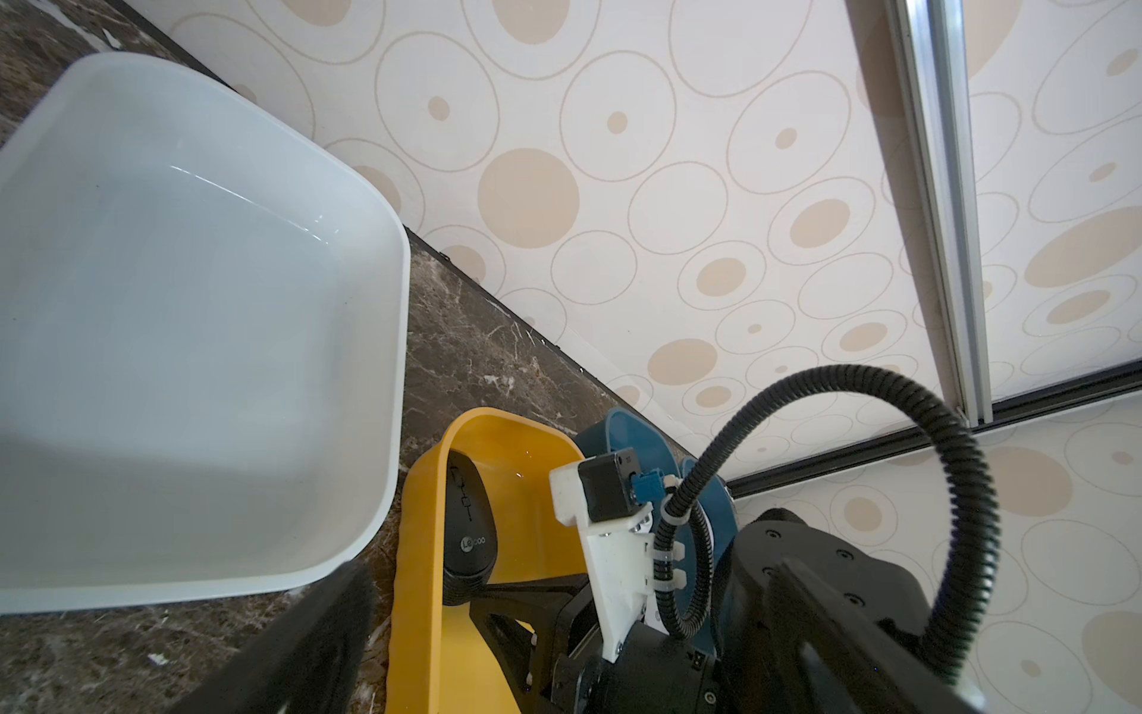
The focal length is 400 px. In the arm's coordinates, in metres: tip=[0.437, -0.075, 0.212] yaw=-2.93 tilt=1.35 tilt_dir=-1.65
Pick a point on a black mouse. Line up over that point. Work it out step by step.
Black mouse: at (470, 531)
Where the gripper would land: (241, 665)
Gap right in the picture ~ 0.096 m
Gap up in the picture ~ 0.077 m
Picture right, in the arm's axes = (cos(yaw), sin(yaw)) = (cos(-2.93), sin(-2.93)) = (-0.978, -0.210)
Picture up, in the arm's axes = (-sin(yaw), cos(yaw)) = (0.210, -0.978)
Move = gap right * picture right + gap up * picture up = 0.096 * (-0.978, -0.210) + 0.077 * (0.210, -0.978) = (-0.078, -0.095) m
New position = tip + move = (0.437, -0.075) + (-0.078, -0.095) = (0.359, -0.170) m
Length of the move = sqrt((-0.078)**2 + (-0.095)**2) = 0.123 m
Already lined up (within 0.02 m)? 0.123 >= 0.02, so no
